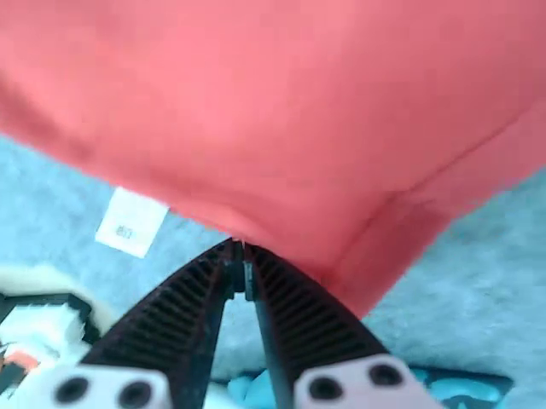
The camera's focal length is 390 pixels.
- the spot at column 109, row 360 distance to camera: 3 in
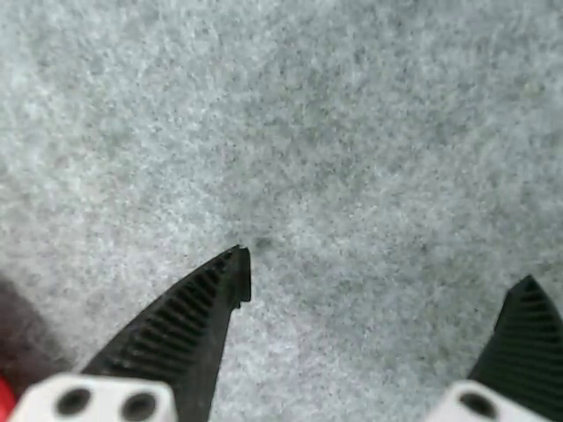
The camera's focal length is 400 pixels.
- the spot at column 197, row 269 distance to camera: 4 in
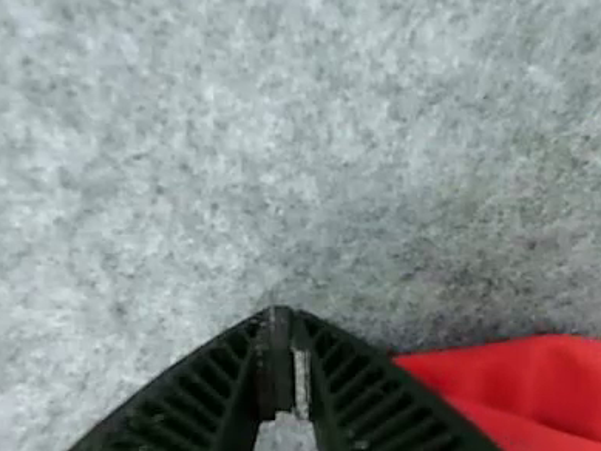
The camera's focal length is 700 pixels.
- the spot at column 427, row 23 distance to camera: 4 in
